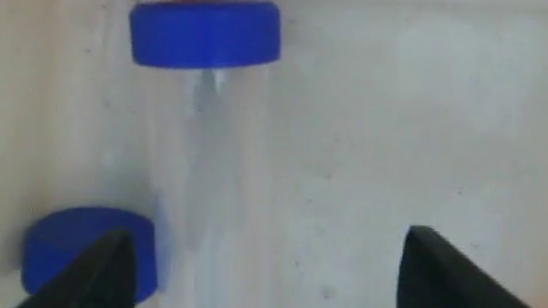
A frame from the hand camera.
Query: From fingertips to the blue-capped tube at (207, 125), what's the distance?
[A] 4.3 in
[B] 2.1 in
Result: B
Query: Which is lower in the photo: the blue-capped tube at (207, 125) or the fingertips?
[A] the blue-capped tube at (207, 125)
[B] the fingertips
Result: B
